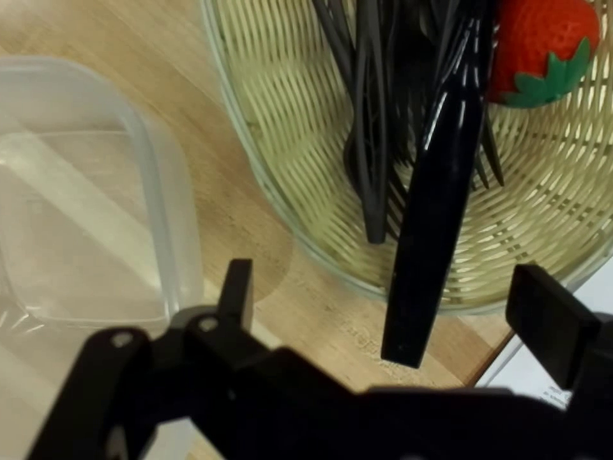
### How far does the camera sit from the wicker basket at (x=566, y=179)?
approx. 19.9 cm

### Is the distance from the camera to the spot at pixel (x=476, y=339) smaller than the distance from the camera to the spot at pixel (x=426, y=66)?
no

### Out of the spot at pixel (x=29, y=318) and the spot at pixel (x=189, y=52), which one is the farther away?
the spot at pixel (x=29, y=318)

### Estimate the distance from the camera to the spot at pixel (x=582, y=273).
approx. 18.2 cm

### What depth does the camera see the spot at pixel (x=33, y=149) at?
approx. 25.2 cm

